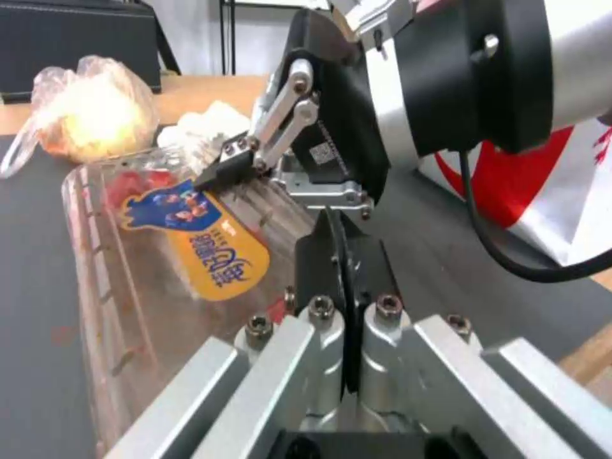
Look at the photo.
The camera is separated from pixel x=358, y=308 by 97 millimetres.
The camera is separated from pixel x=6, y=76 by 399 millimetres.
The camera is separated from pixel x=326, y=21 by 129 millimetres.
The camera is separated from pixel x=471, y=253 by 247 millimetres.
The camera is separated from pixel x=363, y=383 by 97 millimetres.
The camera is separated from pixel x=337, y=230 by 130 millimetres.
